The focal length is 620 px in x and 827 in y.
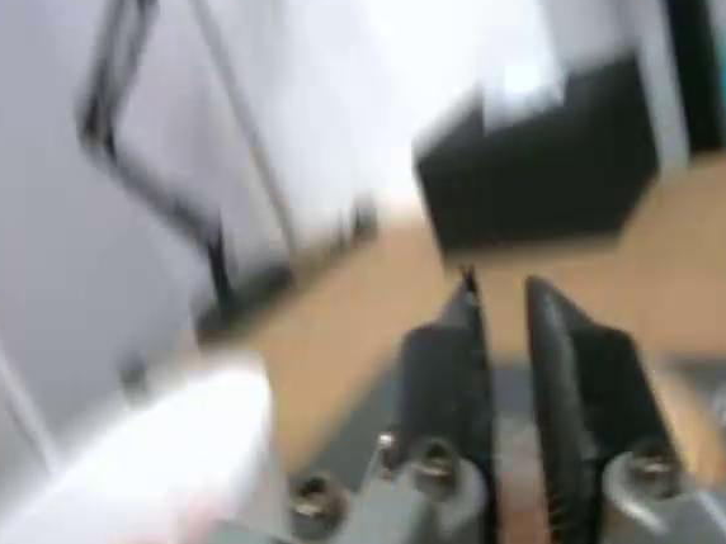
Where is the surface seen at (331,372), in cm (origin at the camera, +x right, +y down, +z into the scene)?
(-2.7, 7.3, 60.6)

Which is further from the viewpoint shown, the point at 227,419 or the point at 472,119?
the point at 472,119

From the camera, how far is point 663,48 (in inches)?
30.60

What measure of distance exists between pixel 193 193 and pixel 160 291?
17.1 cm

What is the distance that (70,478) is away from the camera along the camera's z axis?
444 millimetres

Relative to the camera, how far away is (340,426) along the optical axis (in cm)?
51.2

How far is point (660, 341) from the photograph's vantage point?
15.05 inches

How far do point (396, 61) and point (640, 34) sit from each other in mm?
315

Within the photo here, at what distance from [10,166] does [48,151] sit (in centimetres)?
6.0

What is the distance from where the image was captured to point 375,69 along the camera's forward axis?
79.8 cm

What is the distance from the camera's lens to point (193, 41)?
0.965 meters

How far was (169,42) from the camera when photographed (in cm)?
99.8

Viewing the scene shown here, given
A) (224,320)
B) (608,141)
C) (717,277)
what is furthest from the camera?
(224,320)

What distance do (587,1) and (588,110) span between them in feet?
0.746

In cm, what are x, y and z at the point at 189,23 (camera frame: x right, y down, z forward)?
(-24.5, -27.0, 95.8)

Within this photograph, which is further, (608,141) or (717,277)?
(608,141)

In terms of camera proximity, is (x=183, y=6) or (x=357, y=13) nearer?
(x=357, y=13)

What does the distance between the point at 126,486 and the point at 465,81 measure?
0.473 metres

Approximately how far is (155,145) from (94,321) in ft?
0.796

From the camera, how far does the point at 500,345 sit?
1.541 ft

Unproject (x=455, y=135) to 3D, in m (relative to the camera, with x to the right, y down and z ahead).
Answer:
(0.099, -0.108, 0.646)

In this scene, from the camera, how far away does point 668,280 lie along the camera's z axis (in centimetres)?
43.1

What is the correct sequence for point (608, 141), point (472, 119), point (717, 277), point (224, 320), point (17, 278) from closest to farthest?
point (717, 277)
point (608, 141)
point (472, 119)
point (224, 320)
point (17, 278)
